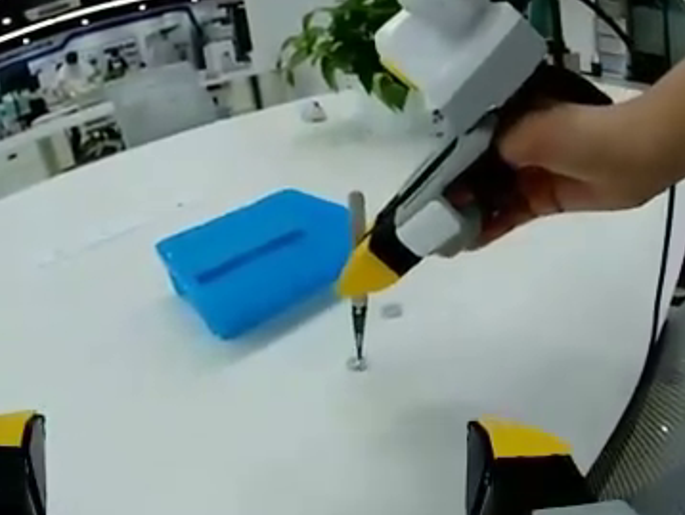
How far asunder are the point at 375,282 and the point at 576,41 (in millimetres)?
5380

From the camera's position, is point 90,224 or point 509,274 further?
point 90,224

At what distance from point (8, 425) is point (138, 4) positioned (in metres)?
5.591

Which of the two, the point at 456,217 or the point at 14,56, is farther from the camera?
the point at 14,56

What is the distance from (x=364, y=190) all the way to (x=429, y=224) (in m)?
0.370

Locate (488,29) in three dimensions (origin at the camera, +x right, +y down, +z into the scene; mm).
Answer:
(71, -98, 153)

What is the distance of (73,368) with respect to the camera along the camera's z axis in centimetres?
28.6

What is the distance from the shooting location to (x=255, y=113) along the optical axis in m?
1.128

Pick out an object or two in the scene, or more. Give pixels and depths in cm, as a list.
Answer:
- container [257, 259]: 41.7 cm
- tweezers [358, 326]: 27.4 cm

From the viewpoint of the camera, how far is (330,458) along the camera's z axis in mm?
223

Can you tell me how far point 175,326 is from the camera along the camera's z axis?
0.337 m

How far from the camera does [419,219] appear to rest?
19.6cm

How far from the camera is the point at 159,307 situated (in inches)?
14.19

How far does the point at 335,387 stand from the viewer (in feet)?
0.890

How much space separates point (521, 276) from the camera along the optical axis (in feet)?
1.169

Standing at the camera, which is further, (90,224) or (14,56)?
(14,56)

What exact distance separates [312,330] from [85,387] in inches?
7.71

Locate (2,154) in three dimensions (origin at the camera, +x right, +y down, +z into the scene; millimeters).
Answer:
(-2052, -612, 1762)
